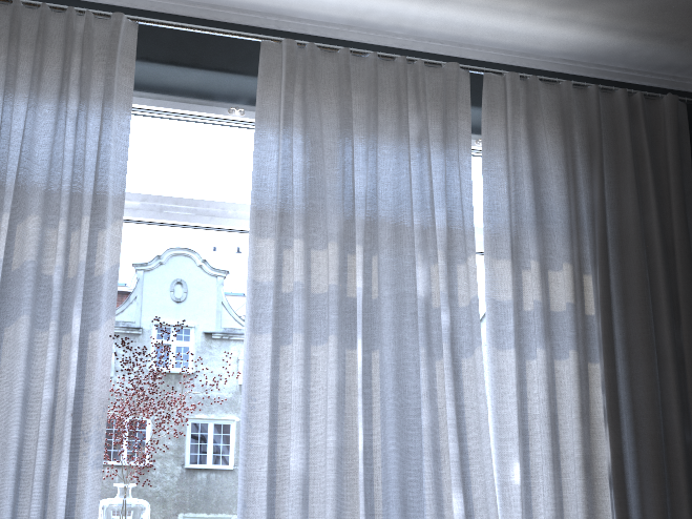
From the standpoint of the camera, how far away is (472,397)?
325 centimetres

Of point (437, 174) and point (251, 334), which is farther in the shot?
point (437, 174)

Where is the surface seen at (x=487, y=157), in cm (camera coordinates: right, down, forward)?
(56, -40, 368)

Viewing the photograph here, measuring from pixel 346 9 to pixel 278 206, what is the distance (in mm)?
954

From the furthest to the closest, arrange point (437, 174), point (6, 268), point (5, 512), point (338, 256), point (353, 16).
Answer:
point (353, 16) > point (437, 174) > point (338, 256) > point (6, 268) > point (5, 512)

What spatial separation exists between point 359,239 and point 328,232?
0.12 m

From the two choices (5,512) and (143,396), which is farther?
(143,396)

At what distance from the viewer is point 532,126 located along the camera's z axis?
12.2 ft

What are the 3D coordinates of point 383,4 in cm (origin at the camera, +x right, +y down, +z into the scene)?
(15, -100, 377)

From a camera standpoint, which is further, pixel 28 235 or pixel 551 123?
pixel 551 123

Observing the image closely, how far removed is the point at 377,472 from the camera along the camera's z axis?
10.2 ft

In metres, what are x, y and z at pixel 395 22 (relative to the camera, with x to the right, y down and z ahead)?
(0.20, -0.96, 3.88)

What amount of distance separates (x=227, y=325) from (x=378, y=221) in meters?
0.72

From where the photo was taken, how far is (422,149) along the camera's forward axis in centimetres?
356

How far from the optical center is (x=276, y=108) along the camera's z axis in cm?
354

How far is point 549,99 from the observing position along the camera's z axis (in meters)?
3.83

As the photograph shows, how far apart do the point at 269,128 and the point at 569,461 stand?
1.64 metres

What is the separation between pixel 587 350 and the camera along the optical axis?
11.3 ft

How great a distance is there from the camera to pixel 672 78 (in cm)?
420

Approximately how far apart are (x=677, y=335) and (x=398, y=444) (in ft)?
4.11

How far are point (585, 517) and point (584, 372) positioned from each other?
533mm

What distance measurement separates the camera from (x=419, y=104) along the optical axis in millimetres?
3636

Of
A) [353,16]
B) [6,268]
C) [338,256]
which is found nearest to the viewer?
[6,268]
